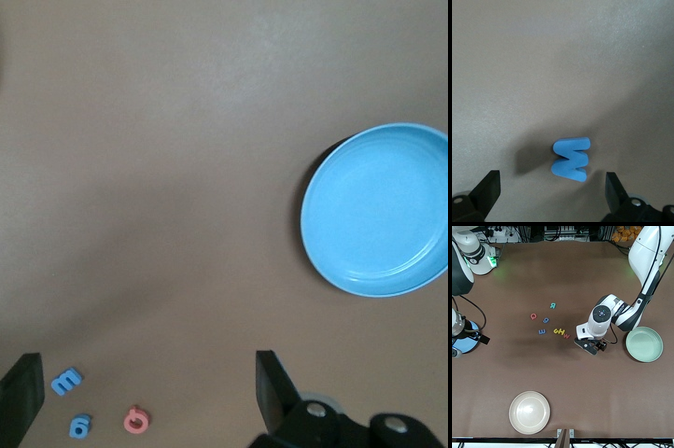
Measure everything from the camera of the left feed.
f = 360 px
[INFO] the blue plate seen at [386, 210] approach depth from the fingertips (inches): 10.3
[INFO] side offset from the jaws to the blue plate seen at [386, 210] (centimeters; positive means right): 26.3
